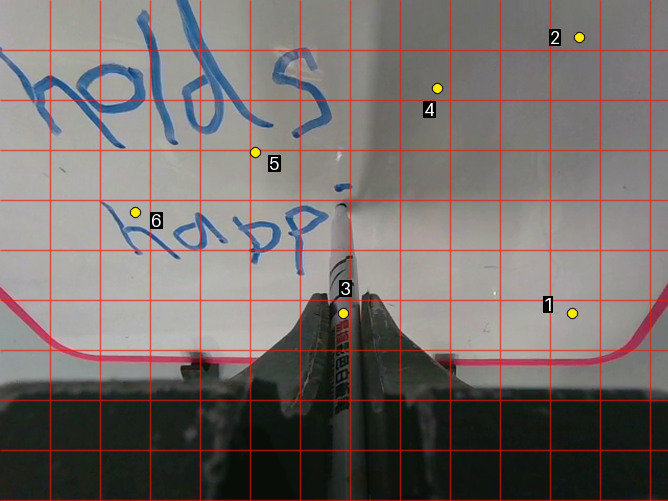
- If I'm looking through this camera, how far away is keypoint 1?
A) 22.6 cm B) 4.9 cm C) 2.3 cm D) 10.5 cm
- A
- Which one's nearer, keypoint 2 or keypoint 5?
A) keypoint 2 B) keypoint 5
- A
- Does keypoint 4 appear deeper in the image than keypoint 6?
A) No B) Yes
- A
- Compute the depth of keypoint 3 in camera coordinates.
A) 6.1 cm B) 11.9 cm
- B
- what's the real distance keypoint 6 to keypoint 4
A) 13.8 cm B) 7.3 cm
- A
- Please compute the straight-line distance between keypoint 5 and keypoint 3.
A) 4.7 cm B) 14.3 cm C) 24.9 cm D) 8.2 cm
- D
